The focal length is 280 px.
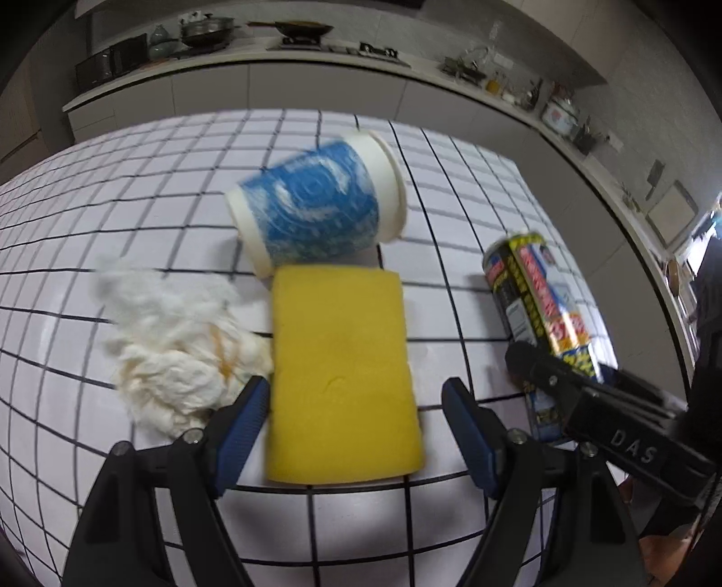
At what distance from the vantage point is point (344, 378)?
11.5 centimetres

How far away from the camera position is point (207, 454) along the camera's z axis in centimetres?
6.5

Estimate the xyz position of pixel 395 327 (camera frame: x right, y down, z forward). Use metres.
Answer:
(0.021, 0.010, 0.132)

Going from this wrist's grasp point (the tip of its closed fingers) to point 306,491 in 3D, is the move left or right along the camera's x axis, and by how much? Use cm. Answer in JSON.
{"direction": "left", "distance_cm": 2.1}

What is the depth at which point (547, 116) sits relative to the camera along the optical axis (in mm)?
1155

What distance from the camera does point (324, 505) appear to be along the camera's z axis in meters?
0.102

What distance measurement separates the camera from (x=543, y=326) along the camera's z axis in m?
0.130

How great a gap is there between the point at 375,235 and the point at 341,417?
9.6cm

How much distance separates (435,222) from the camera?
0.214 meters

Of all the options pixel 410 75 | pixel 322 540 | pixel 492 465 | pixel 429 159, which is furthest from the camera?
pixel 410 75

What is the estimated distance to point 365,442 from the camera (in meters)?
0.104

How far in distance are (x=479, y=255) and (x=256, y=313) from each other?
0.570 feet

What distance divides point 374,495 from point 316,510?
2.8 cm

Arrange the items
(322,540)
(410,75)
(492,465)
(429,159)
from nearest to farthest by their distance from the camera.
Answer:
(492,465), (322,540), (429,159), (410,75)

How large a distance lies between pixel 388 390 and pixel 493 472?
0.060 meters

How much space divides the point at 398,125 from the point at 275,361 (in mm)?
348

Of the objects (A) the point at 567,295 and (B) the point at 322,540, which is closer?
(B) the point at 322,540

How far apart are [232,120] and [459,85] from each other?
140.9 centimetres

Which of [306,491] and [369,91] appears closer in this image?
[306,491]

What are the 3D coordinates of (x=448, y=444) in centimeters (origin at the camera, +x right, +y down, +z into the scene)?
(5.1, 7.2, 12.7)

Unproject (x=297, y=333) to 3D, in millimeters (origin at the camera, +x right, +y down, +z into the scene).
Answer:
(-24, 11, 120)

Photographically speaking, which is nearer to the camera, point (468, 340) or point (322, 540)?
point (322, 540)

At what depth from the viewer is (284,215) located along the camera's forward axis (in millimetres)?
121

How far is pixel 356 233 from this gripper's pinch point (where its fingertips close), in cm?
7.4

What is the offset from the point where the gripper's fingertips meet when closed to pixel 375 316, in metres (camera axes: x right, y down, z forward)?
(0.011, -0.031, 0.001)

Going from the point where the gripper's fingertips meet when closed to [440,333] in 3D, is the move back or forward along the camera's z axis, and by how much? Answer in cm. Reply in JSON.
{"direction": "forward", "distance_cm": 3.0}

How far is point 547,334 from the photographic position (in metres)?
0.126
